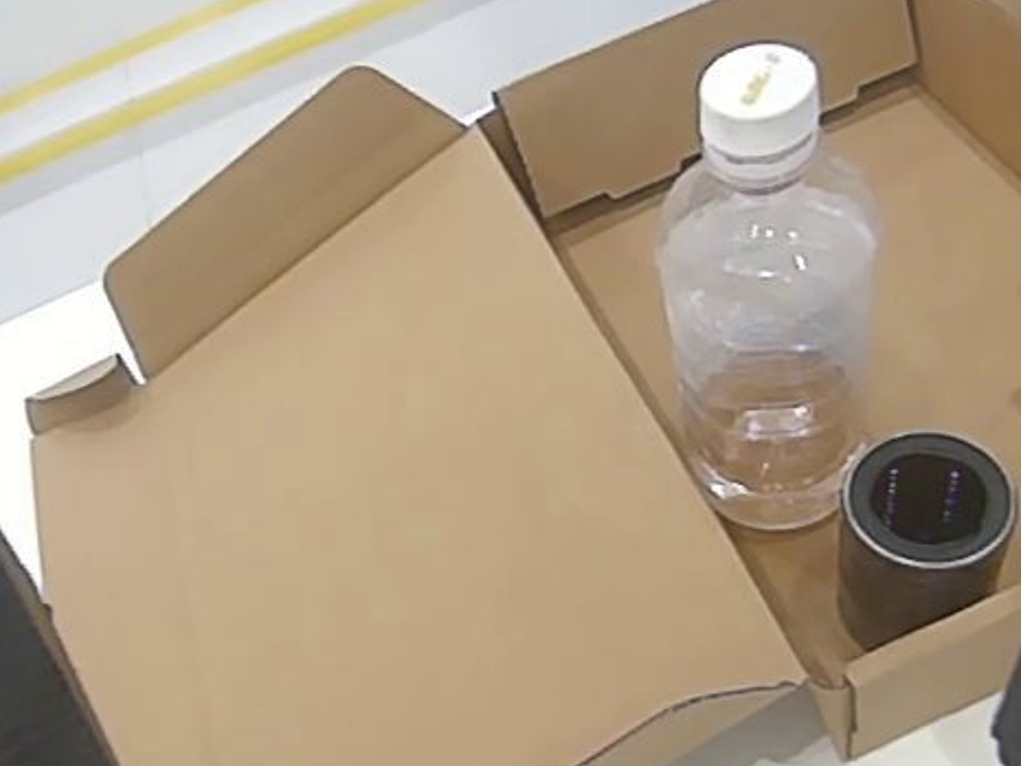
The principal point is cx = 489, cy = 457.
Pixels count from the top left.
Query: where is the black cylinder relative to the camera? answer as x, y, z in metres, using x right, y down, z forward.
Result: [0.128, 0.005, 0.338]
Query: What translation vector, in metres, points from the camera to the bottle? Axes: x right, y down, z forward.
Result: [0.068, -0.066, 0.296]
